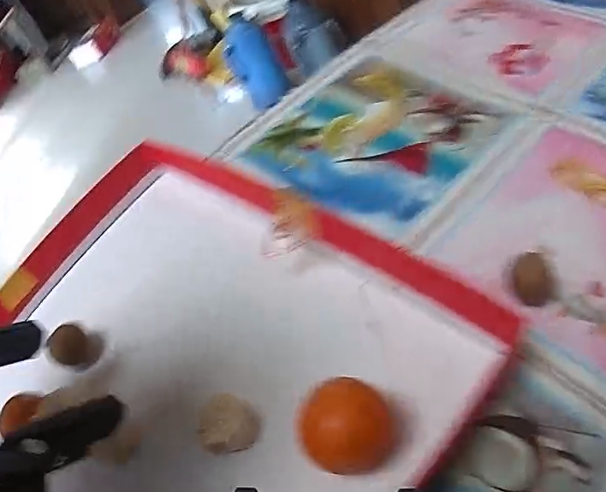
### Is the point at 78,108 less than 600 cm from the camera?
yep

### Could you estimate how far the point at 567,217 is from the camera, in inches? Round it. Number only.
9

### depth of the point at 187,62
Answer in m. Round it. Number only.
2.18

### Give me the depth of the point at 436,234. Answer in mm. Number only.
258

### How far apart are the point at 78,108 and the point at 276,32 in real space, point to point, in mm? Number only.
1337

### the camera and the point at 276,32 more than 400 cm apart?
nope

